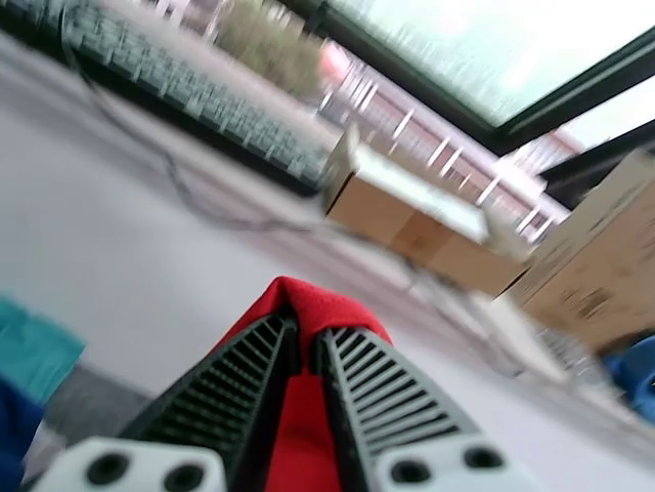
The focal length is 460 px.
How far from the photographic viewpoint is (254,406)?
0.09 meters

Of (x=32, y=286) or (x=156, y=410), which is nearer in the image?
(x=156, y=410)

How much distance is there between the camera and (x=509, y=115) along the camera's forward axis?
876 millimetres

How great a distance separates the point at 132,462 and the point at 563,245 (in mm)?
476

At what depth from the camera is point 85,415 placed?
48.7cm

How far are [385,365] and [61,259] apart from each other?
0.48m

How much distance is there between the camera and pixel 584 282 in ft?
1.48

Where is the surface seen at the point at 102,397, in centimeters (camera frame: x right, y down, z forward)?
(-23.5, 16.9, 50.9)

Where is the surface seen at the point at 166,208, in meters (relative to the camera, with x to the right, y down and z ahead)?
(-0.147, -0.032, 0.451)

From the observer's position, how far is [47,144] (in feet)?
1.44

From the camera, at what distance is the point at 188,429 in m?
0.08

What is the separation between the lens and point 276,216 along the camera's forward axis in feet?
1.52

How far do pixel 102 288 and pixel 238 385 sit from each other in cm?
44.8

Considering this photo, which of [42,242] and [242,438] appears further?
[42,242]

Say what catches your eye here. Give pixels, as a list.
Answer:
- red shirt [320,302]

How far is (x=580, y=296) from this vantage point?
18.06 inches
